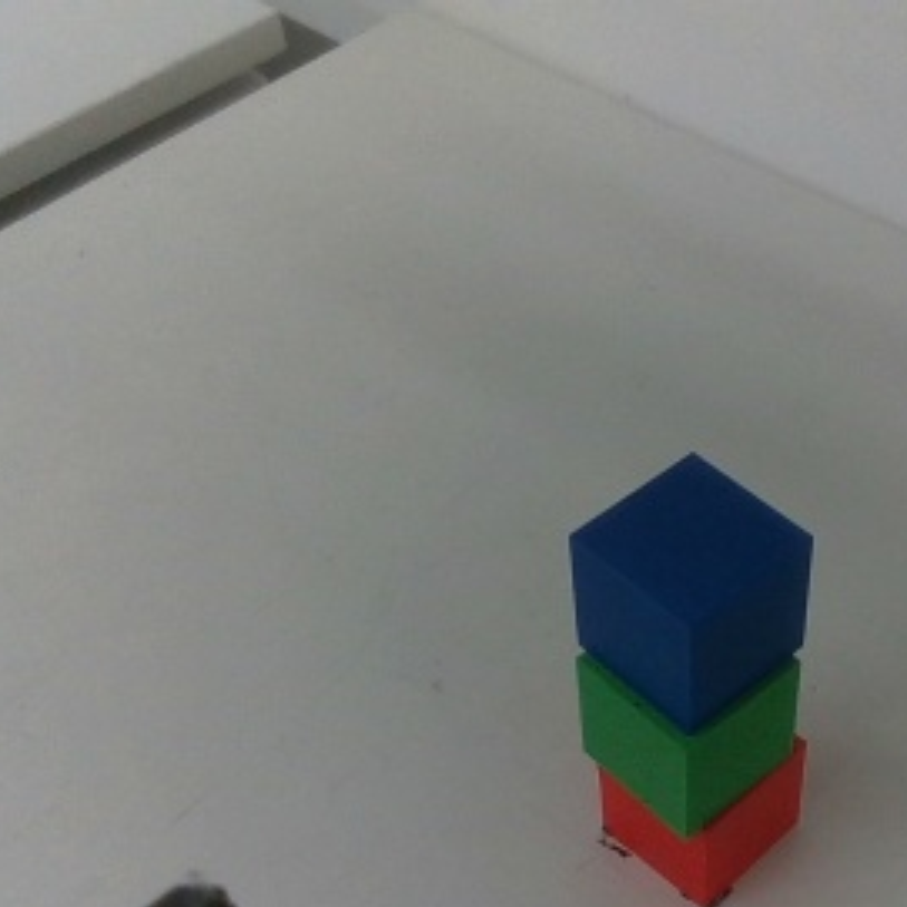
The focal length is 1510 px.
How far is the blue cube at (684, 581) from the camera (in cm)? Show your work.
Actual size: about 6.5 cm
Edge pixels: (603, 514), (780, 661)
Size in the image = sqrt((780 - 603)^2 + (661 - 514)^2) = 230 px
Distance from the camera = focal length * actual size / size in the image = 1510 * 6.5 / 230 = 42.7 cm
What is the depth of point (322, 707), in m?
0.558
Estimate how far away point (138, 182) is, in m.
0.802
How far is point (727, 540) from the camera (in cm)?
39.6
